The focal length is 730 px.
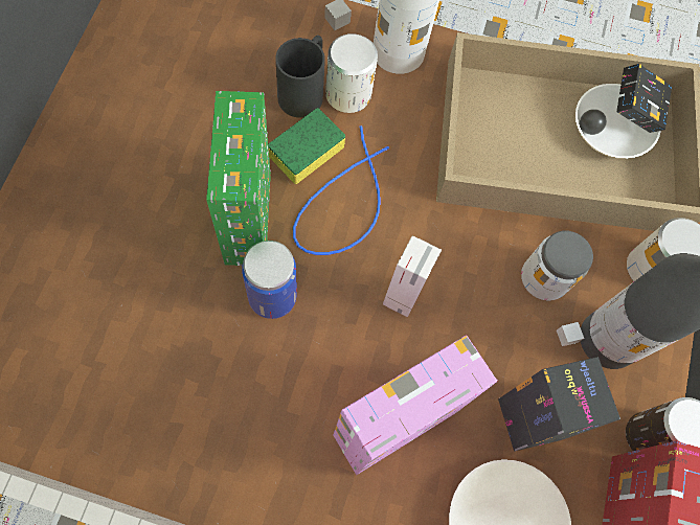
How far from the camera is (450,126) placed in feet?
3.568

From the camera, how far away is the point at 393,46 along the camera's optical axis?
1141mm

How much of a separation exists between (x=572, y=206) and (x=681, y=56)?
136.4 cm

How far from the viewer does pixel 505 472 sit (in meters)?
0.973

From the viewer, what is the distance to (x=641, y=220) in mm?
1103

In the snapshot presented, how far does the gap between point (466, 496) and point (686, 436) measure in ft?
0.922

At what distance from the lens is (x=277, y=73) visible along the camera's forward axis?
1086mm

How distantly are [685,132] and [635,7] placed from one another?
1264 mm

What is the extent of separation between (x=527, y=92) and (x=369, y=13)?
299mm

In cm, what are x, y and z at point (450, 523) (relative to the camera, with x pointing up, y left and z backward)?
(-33.2, -12.7, -93.2)

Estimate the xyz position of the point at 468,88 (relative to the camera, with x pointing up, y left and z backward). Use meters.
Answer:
(0.285, -0.193, -1.198)

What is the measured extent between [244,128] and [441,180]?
342mm

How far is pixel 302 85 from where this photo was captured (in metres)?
1.078

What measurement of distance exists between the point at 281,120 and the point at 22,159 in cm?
40.5

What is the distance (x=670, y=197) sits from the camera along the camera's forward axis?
1151 mm

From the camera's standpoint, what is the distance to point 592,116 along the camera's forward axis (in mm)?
1137

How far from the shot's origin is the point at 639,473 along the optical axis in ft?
2.976

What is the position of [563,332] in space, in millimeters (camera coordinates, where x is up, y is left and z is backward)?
(-98, -302, -1043)
